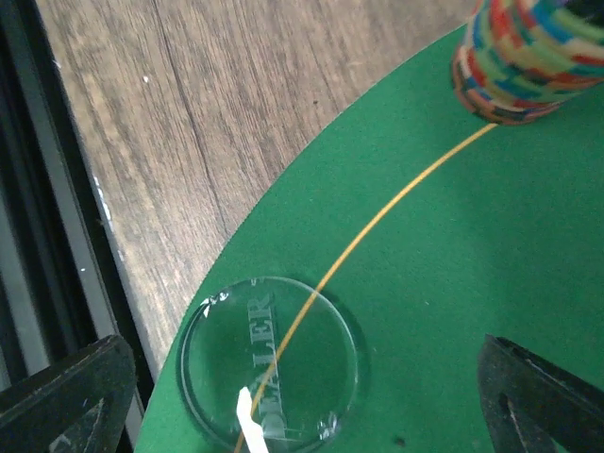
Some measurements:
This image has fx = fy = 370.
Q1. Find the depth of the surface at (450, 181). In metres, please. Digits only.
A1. 0.127

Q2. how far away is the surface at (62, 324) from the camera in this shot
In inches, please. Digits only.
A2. 5.7

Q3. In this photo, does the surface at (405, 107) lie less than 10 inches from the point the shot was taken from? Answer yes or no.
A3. yes

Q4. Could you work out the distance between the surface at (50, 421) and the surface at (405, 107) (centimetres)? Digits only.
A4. 13.1

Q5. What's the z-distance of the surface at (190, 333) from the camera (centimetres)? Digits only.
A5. 13.2

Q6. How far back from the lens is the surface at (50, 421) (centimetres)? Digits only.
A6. 6.5

